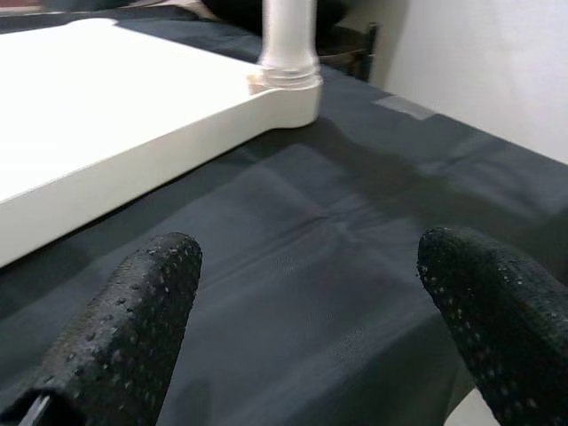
[INFO] nearest pick (the spot at (271,255), the spot at (242,201)): spot at (271,255)
[INFO] less depth (the spot at (314,59) vs the spot at (528,336)): spot at (528,336)
[INFO] closer one (the spot at (409,114), the spot at (299,160)): spot at (299,160)
[INFO] distance camera to the spot at (415,199) (centimetres): 27.8
